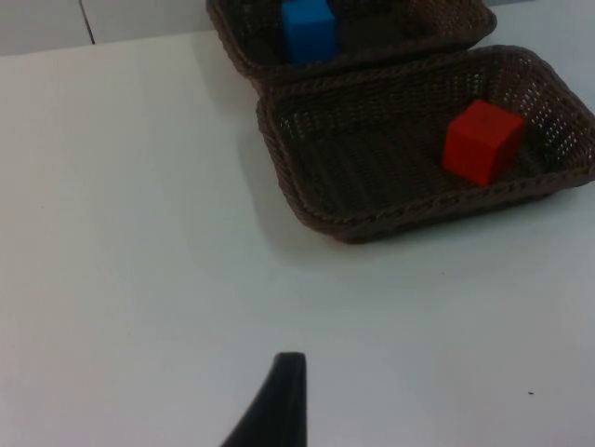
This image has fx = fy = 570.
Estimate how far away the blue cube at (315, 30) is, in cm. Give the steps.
Actual size ≈ 5.6 cm
Edges: (284, 33), (335, 29)
Size in the image = √((335 − 284)² + (33 − 29)²) = 51 px
Distance from the camera = focal length × actual size / size in the image = 570 × 5.6 / 51 = 62.6 cm
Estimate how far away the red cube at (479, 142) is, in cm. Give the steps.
Actual size ≈ 7.0 cm
Edges: (463, 177), (497, 106)
Size in the image = √((497 − 463)² + (177 − 106)²) = 79 px
Distance from the camera = focal length × actual size / size in the image = 570 × 7.0 / 79 = 50.5 cm
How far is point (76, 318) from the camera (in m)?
0.463
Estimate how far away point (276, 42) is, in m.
0.692
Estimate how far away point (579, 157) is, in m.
0.521
